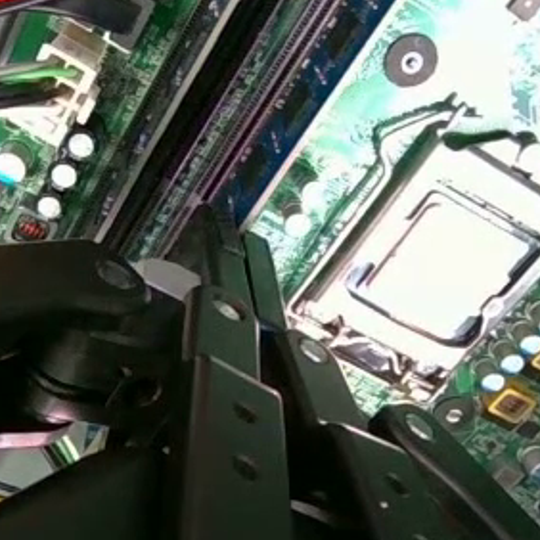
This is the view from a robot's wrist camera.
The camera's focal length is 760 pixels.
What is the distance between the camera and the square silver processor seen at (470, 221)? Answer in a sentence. From the lens, the square silver processor seen at (470, 221) is about 18.6 cm away.
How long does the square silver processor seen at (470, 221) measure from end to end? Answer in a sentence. The actual length of the square silver processor seen at (470, 221) is close to 7.2 cm.
